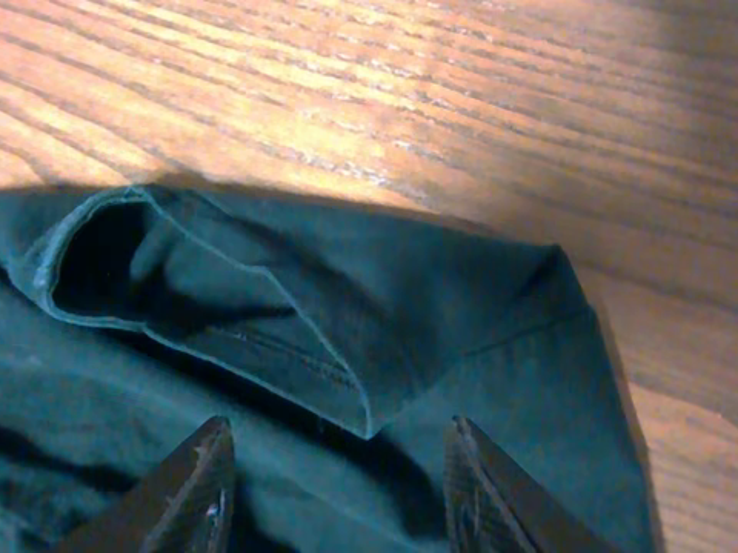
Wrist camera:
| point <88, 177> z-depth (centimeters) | 18.2 |
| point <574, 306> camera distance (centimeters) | 15.7 |
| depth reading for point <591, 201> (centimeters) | 16.1 |
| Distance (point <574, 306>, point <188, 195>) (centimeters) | 13.0 |
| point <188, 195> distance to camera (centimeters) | 16.6 |
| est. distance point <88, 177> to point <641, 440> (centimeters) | 21.2 |
